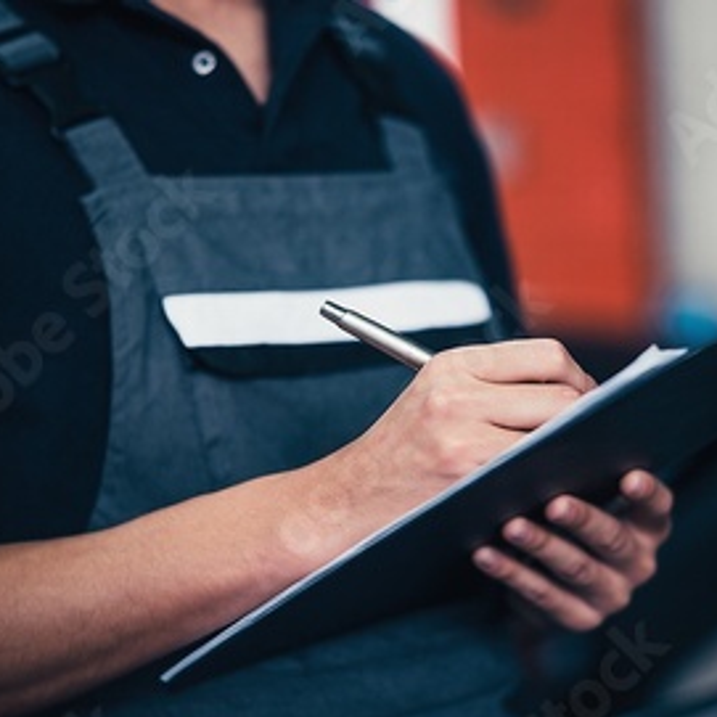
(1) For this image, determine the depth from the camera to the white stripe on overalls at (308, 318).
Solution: The white stripe on overalls at (308, 318) sits about 95.1 centimetres away.
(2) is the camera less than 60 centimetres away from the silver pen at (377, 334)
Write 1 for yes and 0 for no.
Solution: 0
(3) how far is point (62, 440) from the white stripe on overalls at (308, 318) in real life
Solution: They're about 12.4 centimetres apart.
